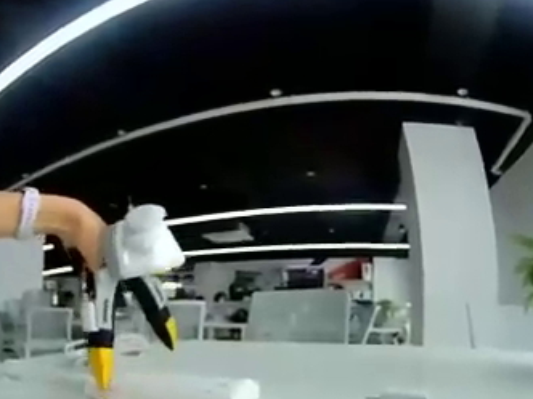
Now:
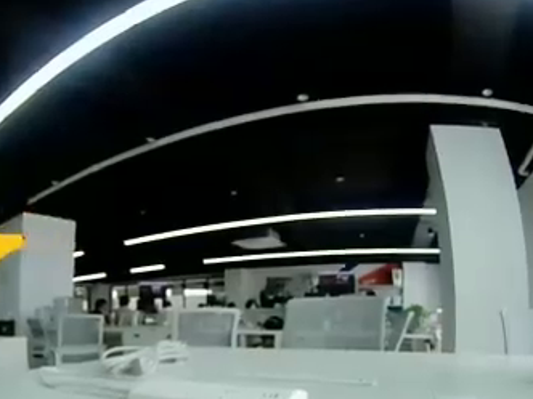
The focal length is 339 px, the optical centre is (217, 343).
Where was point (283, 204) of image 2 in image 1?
[253, 198]
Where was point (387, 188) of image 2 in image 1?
[358, 184]
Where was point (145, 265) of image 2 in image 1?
hidden
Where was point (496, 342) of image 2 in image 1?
[463, 336]
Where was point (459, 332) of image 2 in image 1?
[427, 326]
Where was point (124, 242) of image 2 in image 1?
hidden
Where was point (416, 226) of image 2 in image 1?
[387, 222]
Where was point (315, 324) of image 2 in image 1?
[281, 317]
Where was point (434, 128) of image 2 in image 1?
[406, 126]
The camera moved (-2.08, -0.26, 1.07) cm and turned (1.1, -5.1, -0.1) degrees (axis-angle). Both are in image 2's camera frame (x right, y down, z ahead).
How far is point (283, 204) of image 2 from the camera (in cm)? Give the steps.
Same point in image 1: (253, 198)
Lens distortion: too large to triangulate
Estimated depth ≈ 435.7 cm
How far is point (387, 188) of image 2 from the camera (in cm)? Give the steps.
Same point in image 1: (358, 184)
Lens distortion: too large to triangulate
Estimated depth ≈ 353.8 cm
